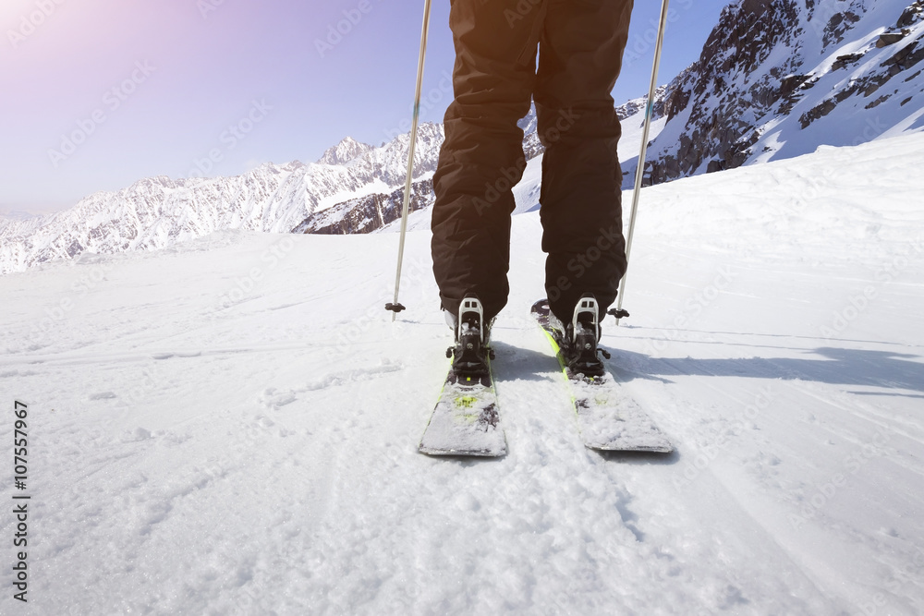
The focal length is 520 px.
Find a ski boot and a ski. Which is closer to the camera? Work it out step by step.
Ski boot: at (584, 339), depth ~ 107.3 cm
Ski: at (604, 404), depth ~ 92.1 cm
Compare the depths: 92.1 < 107.3
Answer: ski
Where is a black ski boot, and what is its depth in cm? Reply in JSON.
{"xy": [470, 340], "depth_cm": 105.8}
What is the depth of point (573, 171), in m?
1.14
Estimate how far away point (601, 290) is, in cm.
111.6
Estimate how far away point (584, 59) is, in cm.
110.6
